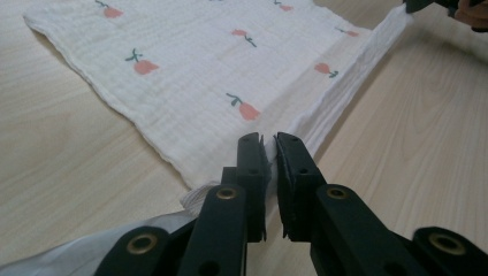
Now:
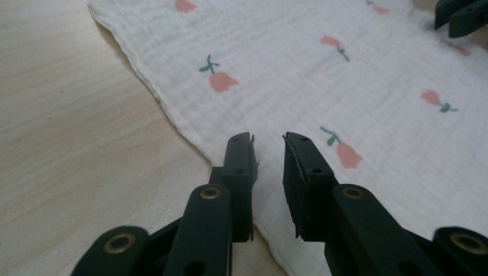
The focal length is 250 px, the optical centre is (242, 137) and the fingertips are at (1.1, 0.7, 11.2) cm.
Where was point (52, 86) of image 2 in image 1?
out of view
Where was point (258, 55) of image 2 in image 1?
[177, 47]
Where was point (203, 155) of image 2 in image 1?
[128, 120]
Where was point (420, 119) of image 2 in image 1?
[311, 83]
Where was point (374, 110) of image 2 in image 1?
[273, 81]
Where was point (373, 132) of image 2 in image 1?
[271, 96]
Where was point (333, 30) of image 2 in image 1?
[243, 25]
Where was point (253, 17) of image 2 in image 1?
[174, 19]
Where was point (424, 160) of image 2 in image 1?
[311, 110]
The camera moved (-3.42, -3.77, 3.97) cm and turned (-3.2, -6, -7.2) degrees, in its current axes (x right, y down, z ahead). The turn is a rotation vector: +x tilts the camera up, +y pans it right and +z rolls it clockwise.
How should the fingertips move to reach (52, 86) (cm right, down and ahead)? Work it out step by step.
Match in image 1: out of view, so can't triangulate
Depth by eye: about 12.6 cm
Right of the camera = (x - centre x) * depth / focal length = (52 - 242) * 12.6 / 250 = -9.6 cm
Down from the camera = (y - centre y) * depth / focal length = (86 - 137) * 12.6 / 250 = -2.6 cm
Offset = (right, down, depth) - fingertips = (-9.6, -2.6, 12.6) - (1.1, 0.7, 11.2) = (-10.7, -3.3, 1.4) cm
Would closing now pinch that exact spot? no
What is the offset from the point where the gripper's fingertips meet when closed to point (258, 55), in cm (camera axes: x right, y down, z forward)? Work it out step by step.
Match in image 1: (177, 47)
Lens distortion: small
With the camera's turn undone = (177, 47) rotated by (3.2, 6, 7.2) degrees = (216, 27)
Parallax in x = 216 - 258 = -42 px
Pixels from centre = 216 - 242 = -26 px
Depth = (focal length * move right - pixels from centre * move ahead) / parallax = (250 * (-3.42) - (-26) * 3.97) / (-42) = (-855 - (-103.22)) / (-42) = -751.78 / (-42) = 17.9 cm
Right of the camera = (x - centre x) * depth / focal length = (258 - 242) * 17.9 / 250 = 1.1 cm
Down from the camera = (y - centre y) * depth / focal length = (55 - 137) * 17.9 / 250 = -5.9 cm
Offset = (right, down, depth) - fingertips = (1.1, -5.9, 17.9) - (1.1, 0.7, 11.2) = (0.0, -6.6, 6.7) cm
Would closing now pinch that exact spot? no
